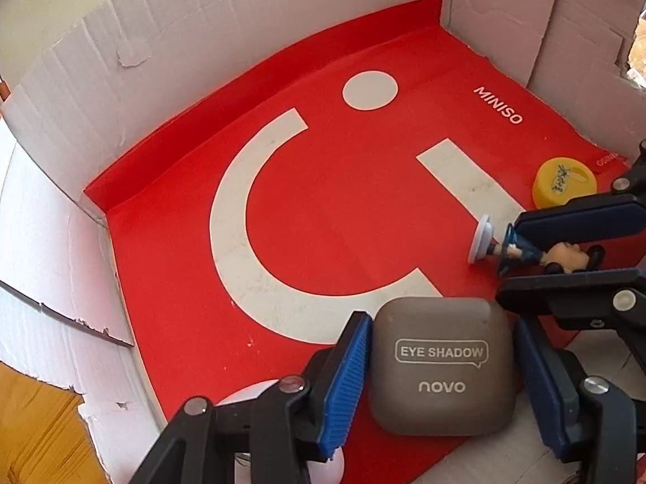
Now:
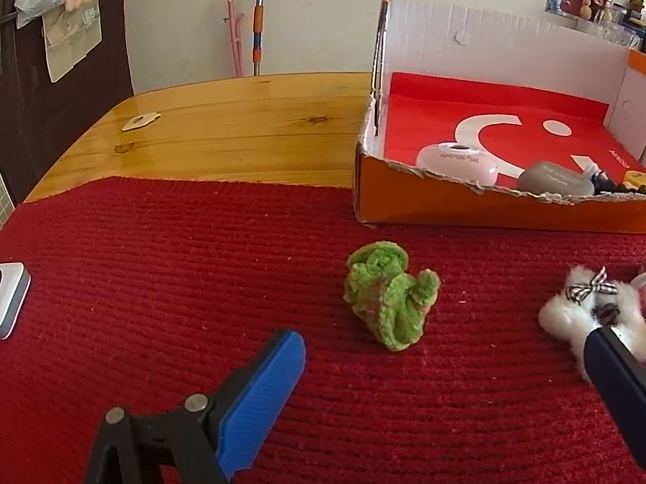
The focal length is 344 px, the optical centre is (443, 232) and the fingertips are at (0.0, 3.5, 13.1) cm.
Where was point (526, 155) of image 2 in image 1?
[342, 239]
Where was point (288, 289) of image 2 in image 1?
out of view
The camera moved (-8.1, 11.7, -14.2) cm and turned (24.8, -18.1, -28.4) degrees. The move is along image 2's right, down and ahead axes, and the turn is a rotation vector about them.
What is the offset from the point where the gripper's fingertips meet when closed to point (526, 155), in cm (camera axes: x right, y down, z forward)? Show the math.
In image 1: (342, 239)
Lens distortion: small
Without the rotation = (342, 239) rotated by (-24.8, 18.1, 28.4) degrees = (418, 364)
Disparity in y = 364 − 155 = 209 px
Pixels from centre = 364 − 232 = 132 px
Depth = (focal length × move down − pixels from centre × move ahead) ÷ disparity = (344 × 11.7 − 132 × (-14.2)) ÷ 209 = (4024.8 − (-1874.4)) ÷ 209 = 5899.2 ÷ 209 = 28.2 cm
Right of the camera ≈ 7.1 cm
Down from the camera ≈ -6.6 cm
Offset = (right, down, depth) − fingertips = (7.1, -6.6, 28.2) − (0.0, 3.5, 13.1) = (7.1, -10.1, 15.1) cm
Between the fingers? no
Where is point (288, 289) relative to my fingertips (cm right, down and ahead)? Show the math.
In image 1: out of view, so can't triangulate
Estimated depth ≈ 15.1 cm
Right of the camera ≈ -7.4 cm
Down from the camera ≈ 2.7 cm
Offset = (right, down, depth) − fingertips = (-7.4, 2.7, 15.1) − (0.0, 3.5, 13.1) = (-7.4, -0.8, 2.0) cm
Between the fingers? no
